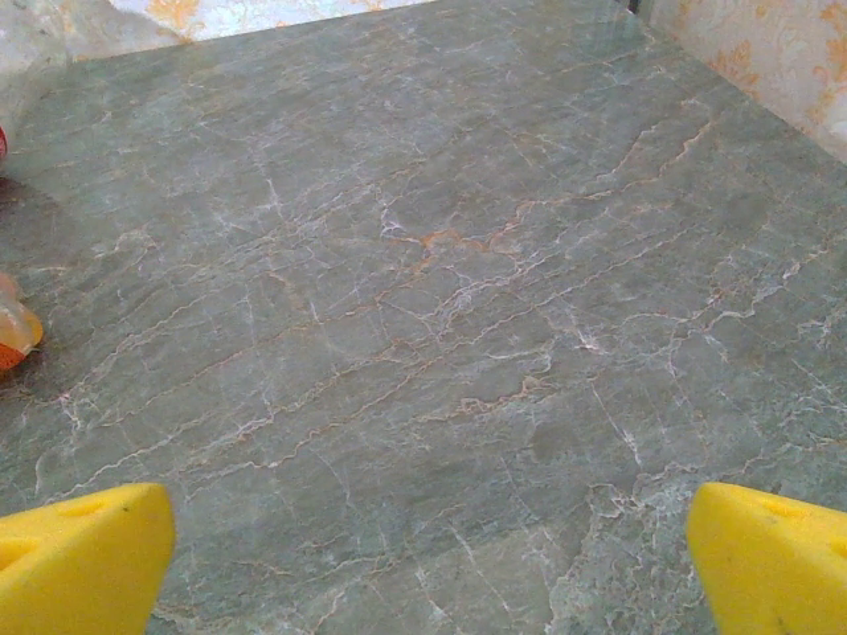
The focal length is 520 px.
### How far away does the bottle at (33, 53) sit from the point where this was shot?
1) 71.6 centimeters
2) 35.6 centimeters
2)

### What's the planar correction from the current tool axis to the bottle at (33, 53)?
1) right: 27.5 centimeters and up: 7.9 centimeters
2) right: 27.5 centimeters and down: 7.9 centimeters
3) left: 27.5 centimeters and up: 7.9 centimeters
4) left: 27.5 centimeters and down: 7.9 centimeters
3)

